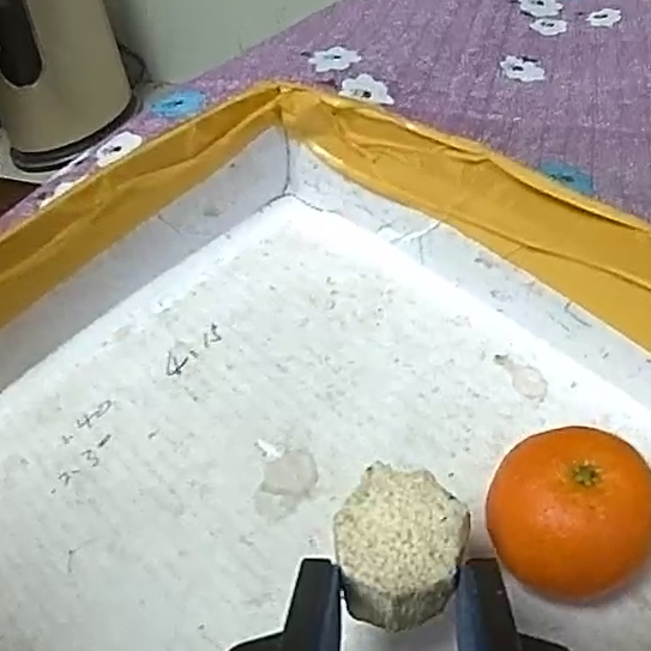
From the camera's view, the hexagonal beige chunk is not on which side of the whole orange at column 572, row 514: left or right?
right
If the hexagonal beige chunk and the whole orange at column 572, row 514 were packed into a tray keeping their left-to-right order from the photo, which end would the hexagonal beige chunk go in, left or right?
left
